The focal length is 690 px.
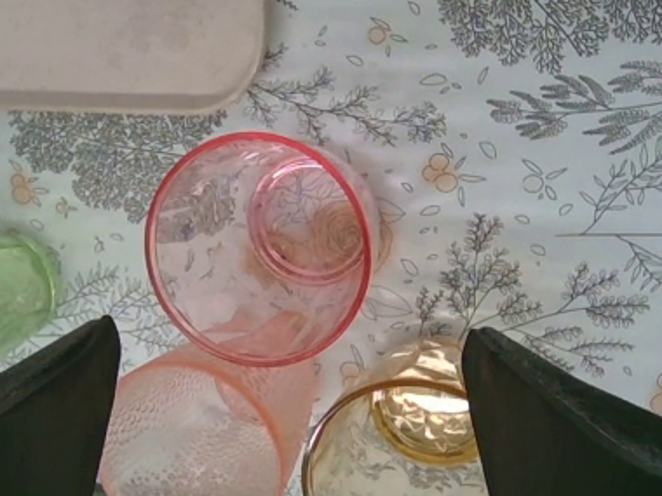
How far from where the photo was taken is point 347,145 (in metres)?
0.32

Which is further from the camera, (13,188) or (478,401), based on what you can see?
(13,188)

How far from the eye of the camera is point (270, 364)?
9.57 inches

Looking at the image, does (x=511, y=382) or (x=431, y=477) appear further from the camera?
(x=431, y=477)

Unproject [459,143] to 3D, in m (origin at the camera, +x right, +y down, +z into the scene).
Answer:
(0.056, -0.046, 0.305)

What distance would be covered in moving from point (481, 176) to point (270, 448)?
0.15 metres

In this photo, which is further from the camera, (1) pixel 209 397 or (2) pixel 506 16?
(2) pixel 506 16

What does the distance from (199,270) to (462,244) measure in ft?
0.39

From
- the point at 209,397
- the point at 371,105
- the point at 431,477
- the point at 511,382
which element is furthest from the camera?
the point at 431,477

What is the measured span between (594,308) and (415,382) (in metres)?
0.11

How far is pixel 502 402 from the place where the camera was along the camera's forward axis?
122mm

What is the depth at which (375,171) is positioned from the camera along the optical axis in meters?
0.32

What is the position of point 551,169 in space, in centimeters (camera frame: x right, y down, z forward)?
(9.4, -3.4, 29.8)

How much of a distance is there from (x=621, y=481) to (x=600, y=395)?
27 millimetres

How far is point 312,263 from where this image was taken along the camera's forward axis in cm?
32.8

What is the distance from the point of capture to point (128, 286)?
1.159 feet

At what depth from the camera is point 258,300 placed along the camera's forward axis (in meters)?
0.30

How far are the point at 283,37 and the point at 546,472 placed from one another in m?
0.25

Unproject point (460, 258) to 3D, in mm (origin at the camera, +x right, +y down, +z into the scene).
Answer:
(58, 5, 313)

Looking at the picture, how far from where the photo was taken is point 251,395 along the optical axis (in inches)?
9.57

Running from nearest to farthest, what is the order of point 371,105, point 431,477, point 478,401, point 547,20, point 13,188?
point 478,401 → point 547,20 → point 371,105 → point 431,477 → point 13,188

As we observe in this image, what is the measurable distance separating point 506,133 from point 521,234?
4.5 cm

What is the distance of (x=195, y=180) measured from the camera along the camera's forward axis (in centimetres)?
25.5
